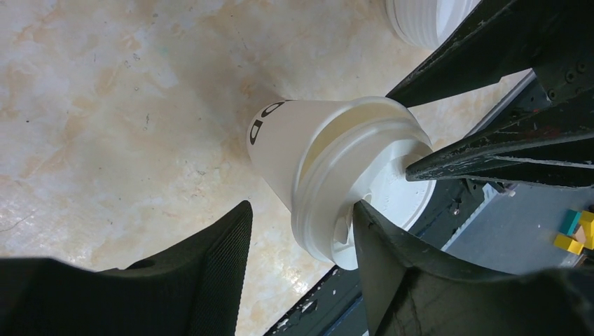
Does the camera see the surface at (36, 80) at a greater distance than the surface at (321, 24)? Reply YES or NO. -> NO
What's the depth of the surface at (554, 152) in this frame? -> Around 125 mm.
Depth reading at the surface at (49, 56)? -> Its depth is about 168 mm.
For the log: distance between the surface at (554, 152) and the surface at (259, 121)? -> About 166 mm apart.
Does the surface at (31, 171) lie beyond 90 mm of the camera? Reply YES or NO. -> YES
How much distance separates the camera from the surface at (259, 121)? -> Somewhere near 217 mm.
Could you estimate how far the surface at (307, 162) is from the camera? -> 144 mm.
